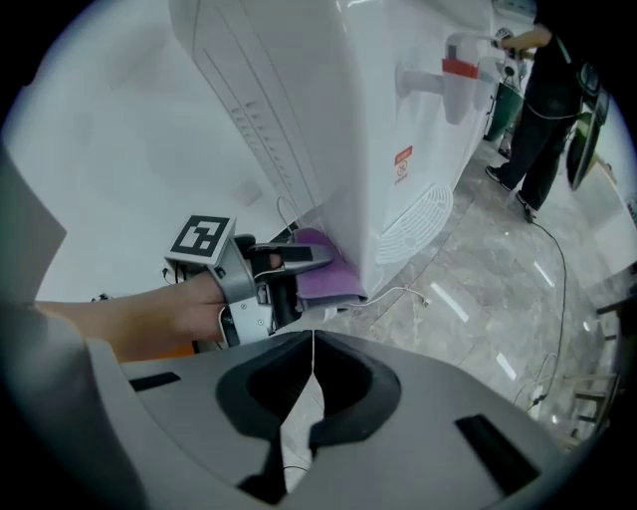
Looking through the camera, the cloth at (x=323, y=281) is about 17.5 centimeters away.
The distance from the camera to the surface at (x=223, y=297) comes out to 12.3 centimeters.
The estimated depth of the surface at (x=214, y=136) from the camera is 32.0 centimeters.
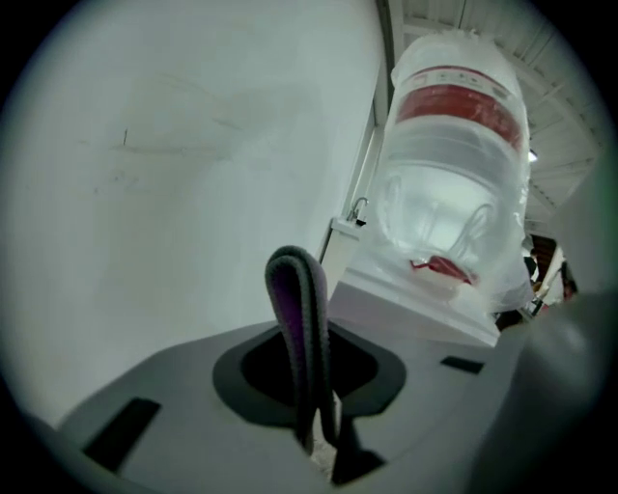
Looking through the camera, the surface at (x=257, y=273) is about 44.1 centimeters away.
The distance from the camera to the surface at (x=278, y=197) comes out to 40.0 centimeters.
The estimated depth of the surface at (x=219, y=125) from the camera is 17.9 centimeters.
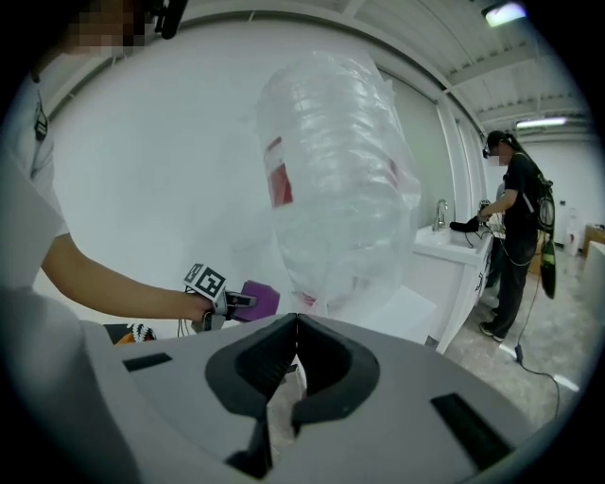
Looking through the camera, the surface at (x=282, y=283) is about 66.9 centimeters away.
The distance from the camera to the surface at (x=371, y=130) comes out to 15.8 centimeters.
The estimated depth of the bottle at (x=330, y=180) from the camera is 17.3 centimeters.
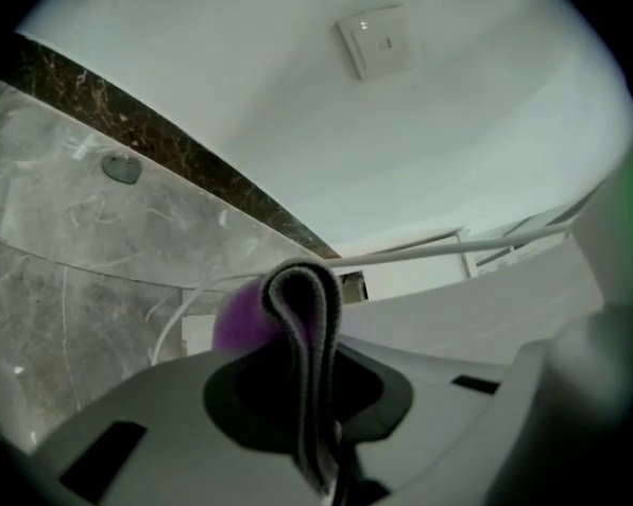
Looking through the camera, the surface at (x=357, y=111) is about 18.6 centimeters away.
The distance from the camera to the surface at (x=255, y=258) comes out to 38.8 centimeters.
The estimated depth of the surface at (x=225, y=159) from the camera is 22.6 centimeters.
